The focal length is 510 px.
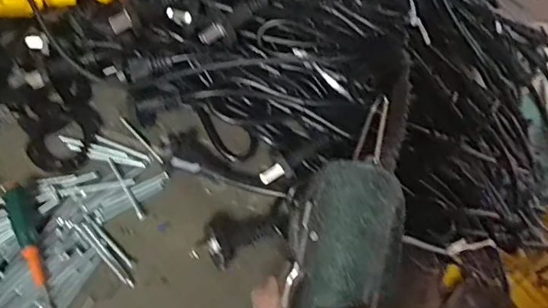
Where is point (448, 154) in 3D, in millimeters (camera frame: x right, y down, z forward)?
(141, -1, 455)

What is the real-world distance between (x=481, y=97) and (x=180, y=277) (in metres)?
0.302

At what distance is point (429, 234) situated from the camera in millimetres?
421

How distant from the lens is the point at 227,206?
0.399m

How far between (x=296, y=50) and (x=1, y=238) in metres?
0.276

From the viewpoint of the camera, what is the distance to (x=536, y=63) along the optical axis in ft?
1.674

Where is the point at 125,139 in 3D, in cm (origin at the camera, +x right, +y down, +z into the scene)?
(-12.6, -1.2, 40.9)

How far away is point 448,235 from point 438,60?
14.5 centimetres

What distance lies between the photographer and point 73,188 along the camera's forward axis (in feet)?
1.228

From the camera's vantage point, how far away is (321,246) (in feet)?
0.864

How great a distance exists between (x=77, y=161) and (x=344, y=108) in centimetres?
22.0

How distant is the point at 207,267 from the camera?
0.371 m

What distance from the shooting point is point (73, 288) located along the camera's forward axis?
34.2 cm

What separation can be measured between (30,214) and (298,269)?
0.205 m

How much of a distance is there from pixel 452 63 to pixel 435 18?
4.2 cm

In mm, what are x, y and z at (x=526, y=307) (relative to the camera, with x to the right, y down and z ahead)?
(434, 269, 1001)

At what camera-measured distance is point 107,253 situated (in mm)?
356

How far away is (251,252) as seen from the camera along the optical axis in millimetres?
380
